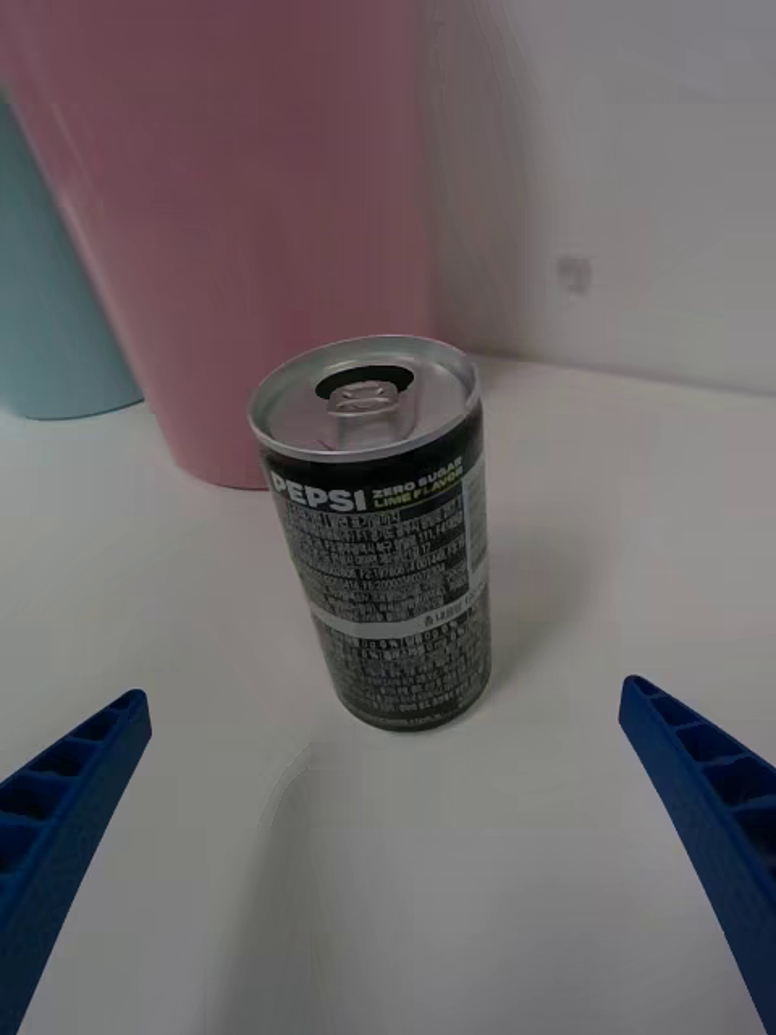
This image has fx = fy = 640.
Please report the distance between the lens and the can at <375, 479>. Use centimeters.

13.1 cm

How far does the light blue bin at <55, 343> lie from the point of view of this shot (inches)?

13.3 in

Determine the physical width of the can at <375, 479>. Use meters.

0.048 m

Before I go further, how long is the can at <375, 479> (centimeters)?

11.1 cm

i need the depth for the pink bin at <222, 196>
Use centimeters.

21.4 cm

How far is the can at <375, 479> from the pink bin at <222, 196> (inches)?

5.6 in

